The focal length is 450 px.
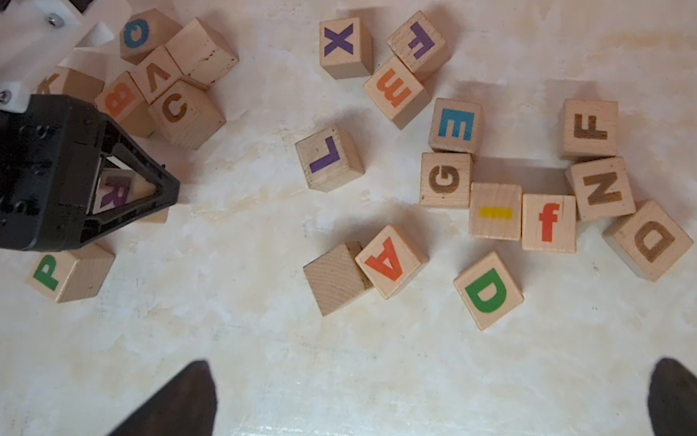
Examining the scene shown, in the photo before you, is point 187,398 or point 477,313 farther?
point 477,313

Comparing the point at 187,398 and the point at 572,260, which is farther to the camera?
the point at 572,260

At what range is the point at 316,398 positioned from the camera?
1.017 feet

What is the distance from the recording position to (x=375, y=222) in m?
0.30

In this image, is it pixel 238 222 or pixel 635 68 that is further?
pixel 238 222

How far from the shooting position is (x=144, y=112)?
0.34 metres

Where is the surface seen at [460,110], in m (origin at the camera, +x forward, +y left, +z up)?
(0.259, -0.068, 0.060)

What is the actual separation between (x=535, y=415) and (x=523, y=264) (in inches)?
3.10

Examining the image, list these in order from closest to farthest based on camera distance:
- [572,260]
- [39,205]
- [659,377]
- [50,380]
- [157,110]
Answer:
[659,377] < [39,205] < [572,260] < [157,110] < [50,380]

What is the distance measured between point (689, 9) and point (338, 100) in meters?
0.24

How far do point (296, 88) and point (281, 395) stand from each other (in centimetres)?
19.0

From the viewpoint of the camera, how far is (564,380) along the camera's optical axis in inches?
10.32

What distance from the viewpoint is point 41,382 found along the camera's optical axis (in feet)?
1.23

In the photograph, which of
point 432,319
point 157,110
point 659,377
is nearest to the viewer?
point 659,377

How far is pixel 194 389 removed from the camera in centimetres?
10.5

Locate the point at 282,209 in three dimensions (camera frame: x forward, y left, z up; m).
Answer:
(0.326, 0.042, 0.008)

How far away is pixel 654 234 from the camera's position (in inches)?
8.73

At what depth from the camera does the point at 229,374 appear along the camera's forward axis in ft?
1.08

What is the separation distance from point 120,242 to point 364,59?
216 millimetres

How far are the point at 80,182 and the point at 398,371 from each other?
0.20 metres

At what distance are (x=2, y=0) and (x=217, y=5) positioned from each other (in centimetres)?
17.2

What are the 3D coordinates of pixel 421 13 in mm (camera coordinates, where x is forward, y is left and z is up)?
(271, -47, 123)

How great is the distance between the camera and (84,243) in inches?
10.36
